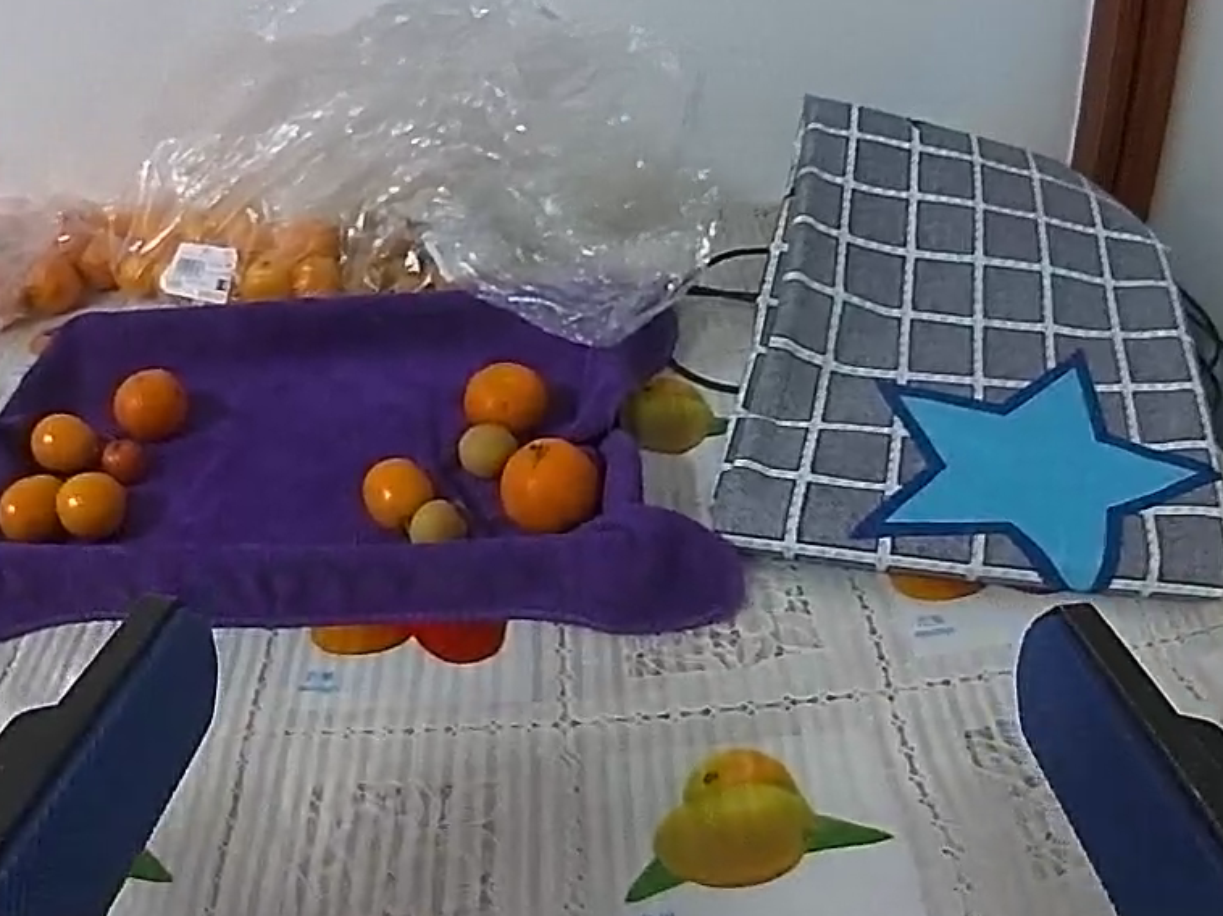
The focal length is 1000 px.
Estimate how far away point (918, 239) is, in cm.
54.1
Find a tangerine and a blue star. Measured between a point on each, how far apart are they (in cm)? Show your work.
Tangerine: pixel (549, 486), depth ~ 41.3 cm
Blue star: pixel (1033, 465), depth ~ 42.3 cm
Offset across the image ~ 21.8 cm
Depth offset = 42.3 - 41.3 = 1.0 cm
Total distance = sqrt(offset across the image**2 + depth offset**2) = sqrt(21.8**2 + 1.0**2) = 21.8 cm
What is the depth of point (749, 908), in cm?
27.2
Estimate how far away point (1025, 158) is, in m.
0.586
